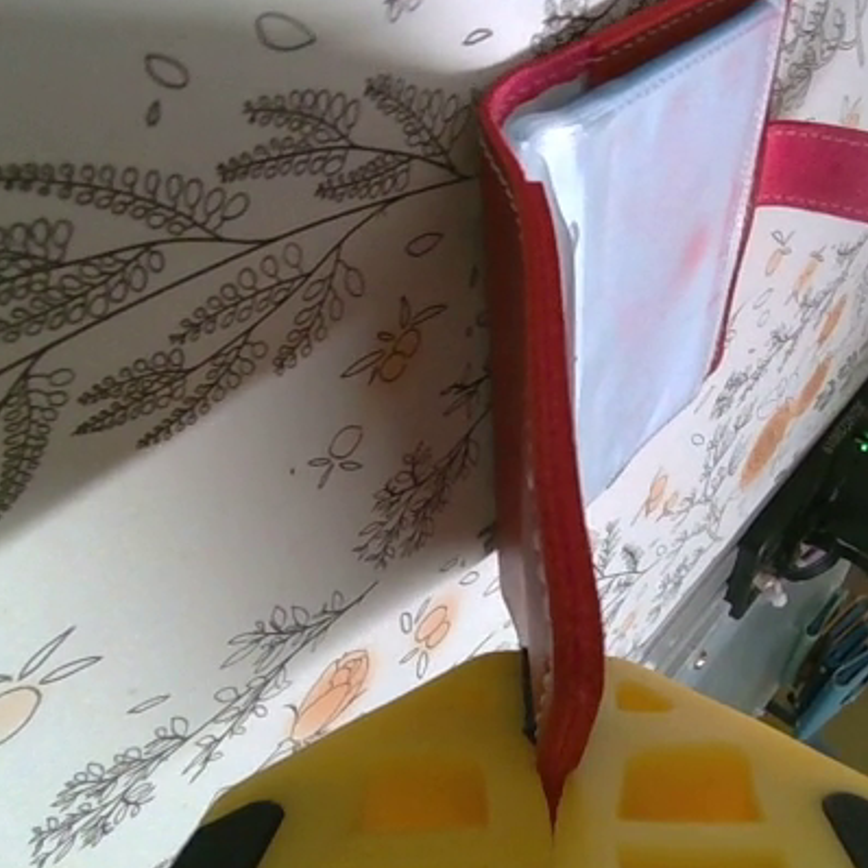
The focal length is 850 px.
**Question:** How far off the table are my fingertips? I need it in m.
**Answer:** about 0.048m

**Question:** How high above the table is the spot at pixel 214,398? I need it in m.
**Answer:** about 0.000m

